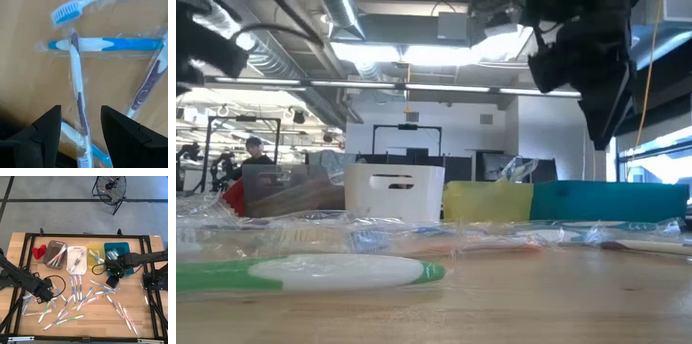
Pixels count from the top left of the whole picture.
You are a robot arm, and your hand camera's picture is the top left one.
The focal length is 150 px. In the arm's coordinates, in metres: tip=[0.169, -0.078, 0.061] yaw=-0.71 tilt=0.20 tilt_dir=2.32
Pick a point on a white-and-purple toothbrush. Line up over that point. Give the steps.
White-and-purple toothbrush: at (76, 93)
Spot straight below the gripper: (88, 82)
Offset right in the picture ~ -0.011 m
Offset up in the picture ~ -0.010 m
Picture right, in the arm's axes = (cos(yaw), sin(yaw)) = (cos(-0.71), sin(-0.71)) = (0.758, -0.652)
Picture up, in the arm's axes = (-sin(yaw), cos(yaw)) = (0.652, 0.758)
Move = offset right * picture right + offset up * picture up = -0.011 * (0.758, -0.652) + (-0.010) * (0.652, 0.758) = (-0.015, 0.000) m
New position = tip + move = (0.169, -0.078) + (-0.015, 0.000) = (0.154, -0.078) m
Length of the move = sqrt((-0.015)**2 + 0.000**2) = 0.015 m
Lined up to begin with (within 0.02 m)? 0.015 < 0.02, so yes
